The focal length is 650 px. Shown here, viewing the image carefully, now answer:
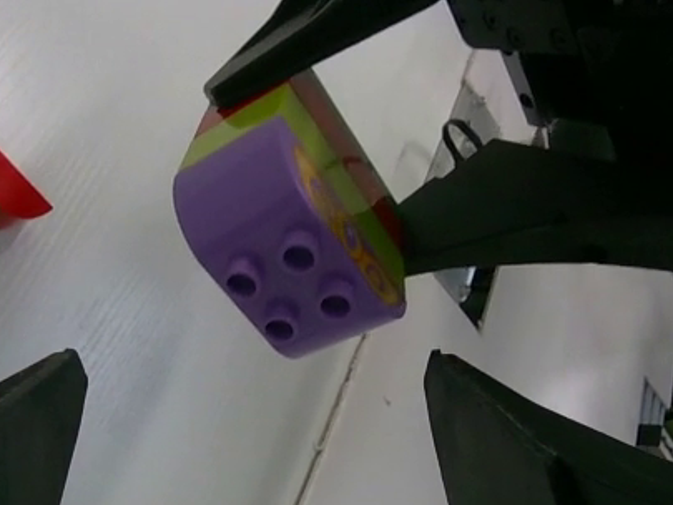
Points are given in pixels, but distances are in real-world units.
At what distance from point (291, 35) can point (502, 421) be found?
0.354 feet

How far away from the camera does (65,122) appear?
1.072 feet

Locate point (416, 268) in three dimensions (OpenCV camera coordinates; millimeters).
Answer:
(24, 5, 199)

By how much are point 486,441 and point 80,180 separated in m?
0.278

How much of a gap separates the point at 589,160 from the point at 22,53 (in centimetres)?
26.9

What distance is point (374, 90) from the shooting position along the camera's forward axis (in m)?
0.531

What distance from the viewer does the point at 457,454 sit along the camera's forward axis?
125mm

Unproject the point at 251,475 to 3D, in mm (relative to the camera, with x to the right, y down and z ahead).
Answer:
(-51, 134, 382)

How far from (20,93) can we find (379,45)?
31.5cm

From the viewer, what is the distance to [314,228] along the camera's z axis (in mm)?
147

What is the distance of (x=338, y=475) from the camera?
0.431 m

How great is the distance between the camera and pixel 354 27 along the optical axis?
6.23 inches

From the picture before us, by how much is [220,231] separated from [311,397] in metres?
0.296

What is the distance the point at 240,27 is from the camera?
43.1cm

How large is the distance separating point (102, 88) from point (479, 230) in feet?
0.795

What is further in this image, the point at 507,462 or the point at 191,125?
the point at 191,125

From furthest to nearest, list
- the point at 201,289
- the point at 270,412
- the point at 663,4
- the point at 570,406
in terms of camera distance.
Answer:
the point at 570,406
the point at 270,412
the point at 201,289
the point at 663,4

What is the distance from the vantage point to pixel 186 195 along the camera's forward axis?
0.508ft

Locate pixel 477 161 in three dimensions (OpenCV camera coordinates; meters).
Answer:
(0.046, -0.030, 0.221)

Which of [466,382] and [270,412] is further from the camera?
[270,412]

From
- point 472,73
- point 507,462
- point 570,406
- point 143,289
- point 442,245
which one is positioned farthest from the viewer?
point 570,406

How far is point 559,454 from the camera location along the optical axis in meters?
0.087

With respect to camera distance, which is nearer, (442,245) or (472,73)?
(442,245)
